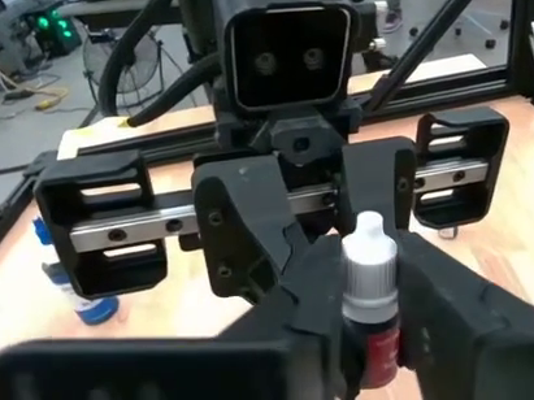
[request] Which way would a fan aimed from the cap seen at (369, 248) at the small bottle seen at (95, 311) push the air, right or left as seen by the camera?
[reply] Left.
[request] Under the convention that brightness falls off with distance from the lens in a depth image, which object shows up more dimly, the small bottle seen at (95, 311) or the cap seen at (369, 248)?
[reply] The small bottle.
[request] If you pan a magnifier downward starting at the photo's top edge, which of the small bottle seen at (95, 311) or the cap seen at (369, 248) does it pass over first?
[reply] The cap.
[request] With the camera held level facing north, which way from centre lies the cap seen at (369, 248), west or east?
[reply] East.
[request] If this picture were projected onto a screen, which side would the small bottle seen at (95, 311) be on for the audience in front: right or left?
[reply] Left.
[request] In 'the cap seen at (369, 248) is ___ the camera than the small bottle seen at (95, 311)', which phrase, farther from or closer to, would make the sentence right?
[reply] Closer to.
